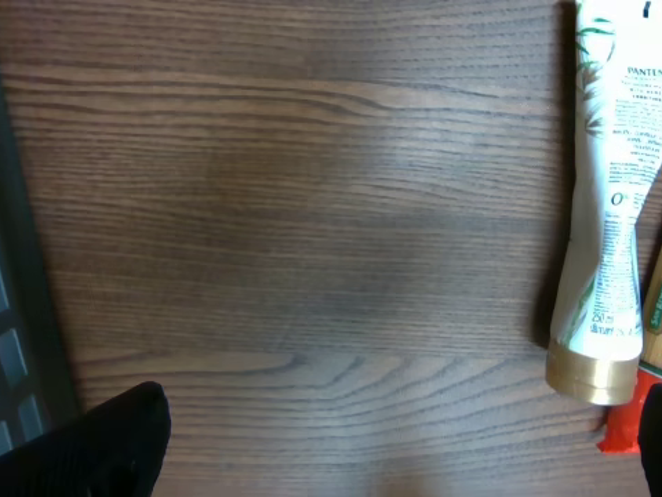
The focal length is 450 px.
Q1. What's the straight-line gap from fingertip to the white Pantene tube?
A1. ~22.2 cm

